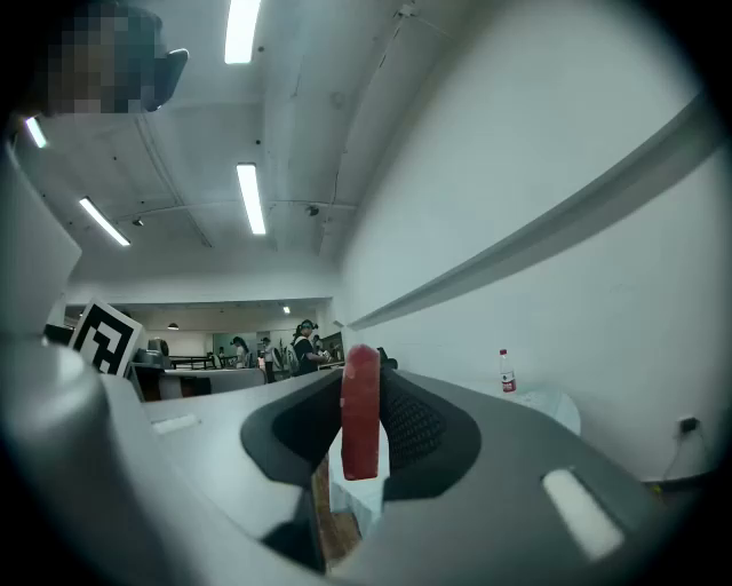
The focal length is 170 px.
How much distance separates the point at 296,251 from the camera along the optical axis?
3584mm

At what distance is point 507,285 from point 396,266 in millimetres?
983

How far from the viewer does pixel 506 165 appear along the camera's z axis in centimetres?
61.9

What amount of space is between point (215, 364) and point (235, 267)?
3.277 m

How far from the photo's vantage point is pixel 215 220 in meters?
2.342

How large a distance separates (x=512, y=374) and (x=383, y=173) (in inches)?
82.77

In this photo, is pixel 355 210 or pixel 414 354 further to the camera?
pixel 355 210

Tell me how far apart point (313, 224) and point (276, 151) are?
1.522m

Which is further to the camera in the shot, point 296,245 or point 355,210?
point 296,245

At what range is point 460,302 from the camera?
1.166 metres

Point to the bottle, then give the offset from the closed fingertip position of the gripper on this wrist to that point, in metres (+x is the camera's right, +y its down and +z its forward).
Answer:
[507,371], offset (0.642, 0.317, 0.506)

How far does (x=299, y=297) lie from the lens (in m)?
3.362

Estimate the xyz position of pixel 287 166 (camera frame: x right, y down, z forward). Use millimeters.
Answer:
(-1004, -1558, 1796)

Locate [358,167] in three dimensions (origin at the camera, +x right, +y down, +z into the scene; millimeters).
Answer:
(-103, -1468, 1821)

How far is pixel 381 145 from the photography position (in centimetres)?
158.0

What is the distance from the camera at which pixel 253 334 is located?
4.545 meters

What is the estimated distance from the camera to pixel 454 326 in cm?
121.8

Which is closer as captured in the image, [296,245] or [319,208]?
[319,208]
